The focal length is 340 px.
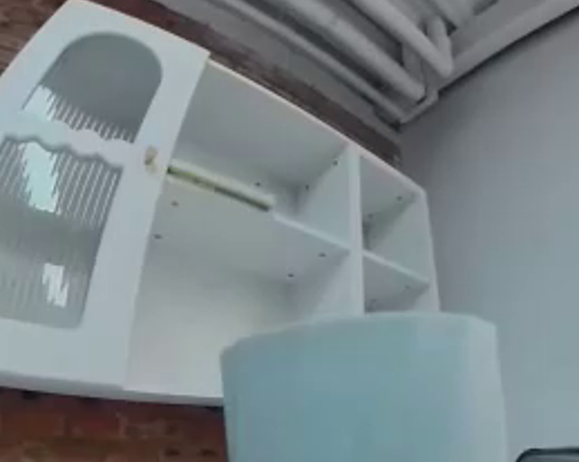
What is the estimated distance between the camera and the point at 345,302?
2.193 feet

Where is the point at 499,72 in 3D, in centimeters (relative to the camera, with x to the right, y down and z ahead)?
(88.2, -77.6, 134.9)

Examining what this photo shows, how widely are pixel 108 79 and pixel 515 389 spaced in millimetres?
1224

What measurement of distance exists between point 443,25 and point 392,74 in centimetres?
48.8

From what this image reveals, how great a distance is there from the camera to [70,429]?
1.790 feet

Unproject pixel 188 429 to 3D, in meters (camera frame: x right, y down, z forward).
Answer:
(-0.237, 0.409, 0.651)

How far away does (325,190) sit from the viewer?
903mm

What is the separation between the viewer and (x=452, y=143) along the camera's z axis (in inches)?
56.32

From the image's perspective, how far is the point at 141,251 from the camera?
46.5 cm

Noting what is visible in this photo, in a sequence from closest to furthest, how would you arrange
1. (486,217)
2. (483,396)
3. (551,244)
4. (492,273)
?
1. (483,396)
2. (551,244)
3. (492,273)
4. (486,217)

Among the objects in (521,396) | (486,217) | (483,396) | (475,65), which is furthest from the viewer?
(475,65)

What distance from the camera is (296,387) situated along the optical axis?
57 mm

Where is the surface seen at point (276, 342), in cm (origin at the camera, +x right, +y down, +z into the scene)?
(-0.3, 2.1, 6.2)

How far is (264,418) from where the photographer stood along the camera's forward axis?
5.9 centimetres

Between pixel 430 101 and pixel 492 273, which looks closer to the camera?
pixel 492 273

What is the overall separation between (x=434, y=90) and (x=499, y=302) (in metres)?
0.990

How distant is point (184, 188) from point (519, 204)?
1.060 m

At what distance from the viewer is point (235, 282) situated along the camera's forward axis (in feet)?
2.640

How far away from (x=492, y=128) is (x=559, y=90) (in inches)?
12.08

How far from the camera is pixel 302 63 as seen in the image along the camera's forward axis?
144.8 centimetres

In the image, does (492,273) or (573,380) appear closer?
(573,380)

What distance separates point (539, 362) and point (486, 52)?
1.391 meters

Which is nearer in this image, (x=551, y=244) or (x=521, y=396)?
(x=521, y=396)
